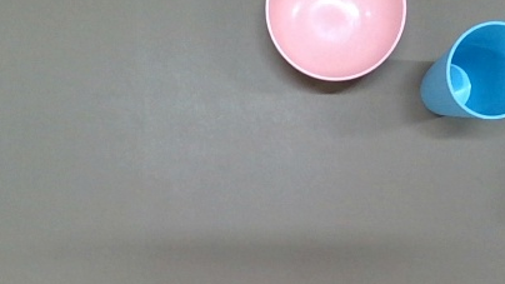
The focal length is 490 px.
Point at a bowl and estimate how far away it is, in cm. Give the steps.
Position in the image: (335, 1)
Edge pixels: (265, 8), (405, 8)
Span in the image = 405 − 265 = 140 px
True span ≈ 13.4 cm
Depth = focal length × true span ÷ span in the image = 490 × 13.4 ÷ 140 = 46.9 cm
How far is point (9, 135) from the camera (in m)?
0.522
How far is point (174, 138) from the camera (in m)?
0.524
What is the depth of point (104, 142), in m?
0.524
